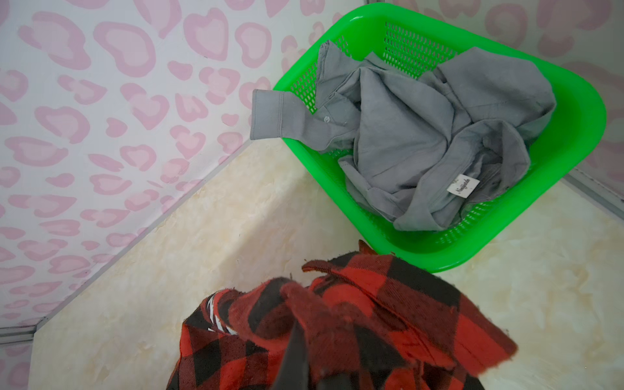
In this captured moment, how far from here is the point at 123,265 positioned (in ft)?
1.778

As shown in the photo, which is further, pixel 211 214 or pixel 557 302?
pixel 211 214

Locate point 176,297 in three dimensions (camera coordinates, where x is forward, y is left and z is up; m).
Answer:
(0.448, 0.275, -0.194)

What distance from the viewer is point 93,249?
0.546 meters

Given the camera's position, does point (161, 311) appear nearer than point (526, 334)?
No

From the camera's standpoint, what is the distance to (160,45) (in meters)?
0.345

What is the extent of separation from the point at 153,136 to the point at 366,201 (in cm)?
42.6

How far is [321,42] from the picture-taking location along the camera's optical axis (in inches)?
15.12

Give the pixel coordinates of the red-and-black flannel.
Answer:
(354, 320)

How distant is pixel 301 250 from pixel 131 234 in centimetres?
49.4

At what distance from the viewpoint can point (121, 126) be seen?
395 mm

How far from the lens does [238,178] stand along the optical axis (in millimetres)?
490

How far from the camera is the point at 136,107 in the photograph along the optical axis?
1.266 ft

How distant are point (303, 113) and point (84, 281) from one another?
74.6 cm

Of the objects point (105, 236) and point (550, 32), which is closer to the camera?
point (550, 32)

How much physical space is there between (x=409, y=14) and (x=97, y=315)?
86.4cm

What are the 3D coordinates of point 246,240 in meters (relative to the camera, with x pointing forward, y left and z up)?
(0.428, 0.125, -0.082)

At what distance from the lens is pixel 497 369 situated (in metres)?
0.244
